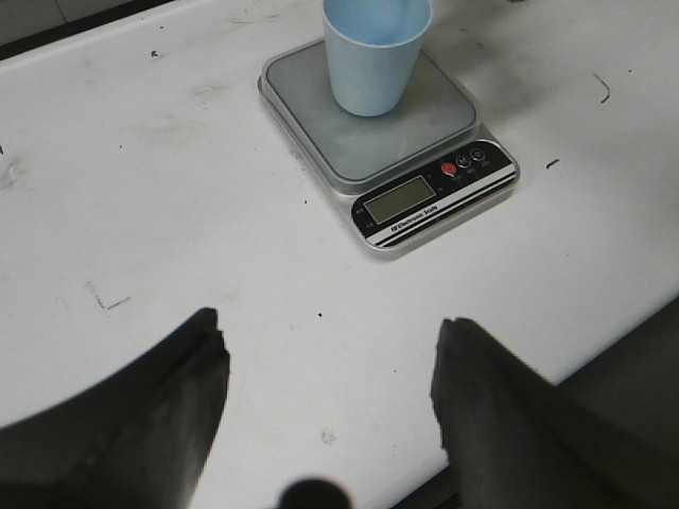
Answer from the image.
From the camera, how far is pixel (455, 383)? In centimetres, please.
Around 10.7 centimetres.
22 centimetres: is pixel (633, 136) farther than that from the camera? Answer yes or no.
yes
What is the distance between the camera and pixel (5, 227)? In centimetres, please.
Estimated at 39.8 centimetres.
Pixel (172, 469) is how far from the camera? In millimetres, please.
Pixel (172, 469) sits about 89 millimetres away.
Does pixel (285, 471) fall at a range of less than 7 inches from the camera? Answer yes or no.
no
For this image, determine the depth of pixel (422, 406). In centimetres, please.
Roughly 34.5 centimetres from the viewpoint.
